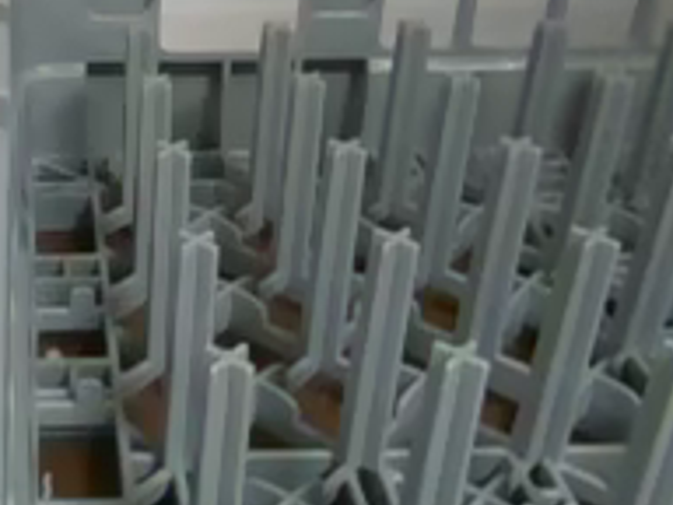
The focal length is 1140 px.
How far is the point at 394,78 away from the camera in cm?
50.2

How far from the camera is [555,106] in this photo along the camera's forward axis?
0.526 m

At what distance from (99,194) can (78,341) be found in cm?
9.1

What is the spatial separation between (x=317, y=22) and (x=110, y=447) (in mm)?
221

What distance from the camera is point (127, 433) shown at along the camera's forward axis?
1.169 ft

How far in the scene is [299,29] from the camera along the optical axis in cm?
50.1

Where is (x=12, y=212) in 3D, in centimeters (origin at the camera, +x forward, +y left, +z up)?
(29.0, 8.4, 1.0)

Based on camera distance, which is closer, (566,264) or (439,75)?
(566,264)

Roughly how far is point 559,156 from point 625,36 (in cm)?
7.1

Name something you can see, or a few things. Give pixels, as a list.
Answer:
- rack [488, 345]

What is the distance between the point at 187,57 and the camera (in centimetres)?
49.5

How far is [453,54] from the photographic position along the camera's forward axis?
0.519 metres

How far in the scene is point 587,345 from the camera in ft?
1.176

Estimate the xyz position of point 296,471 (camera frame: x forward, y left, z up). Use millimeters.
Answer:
(346, 13, -64)

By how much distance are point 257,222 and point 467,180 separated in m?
0.096

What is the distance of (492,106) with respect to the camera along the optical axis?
0.521 m
